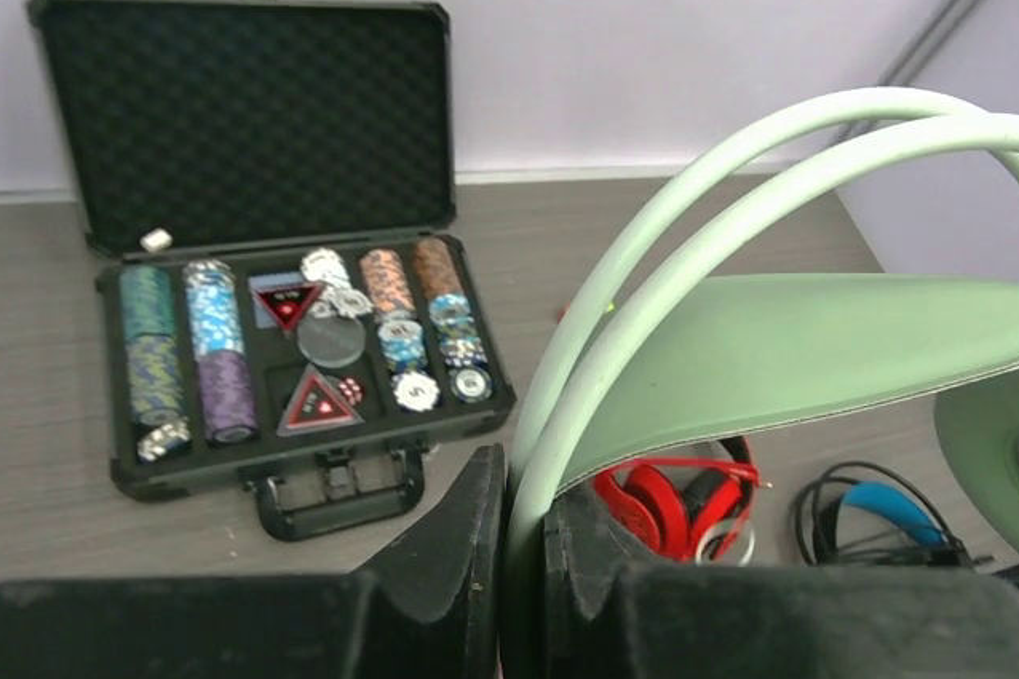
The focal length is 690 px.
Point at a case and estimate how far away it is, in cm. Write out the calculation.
Pixel: (256, 107)
Endpoints: (97, 279), (454, 215)
Apparent span = √((454 − 97)² + (279 − 215)²) = 363 px
Real span ≈ 33.0 cm
Distance from the camera = focal length × real span / apparent span = 690 × 33.0 / 363 = 62.7 cm
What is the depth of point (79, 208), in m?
0.576
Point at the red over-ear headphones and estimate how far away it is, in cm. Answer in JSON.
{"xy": [665, 515], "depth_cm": 59.3}
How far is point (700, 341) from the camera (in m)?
0.128
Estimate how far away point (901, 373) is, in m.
0.125
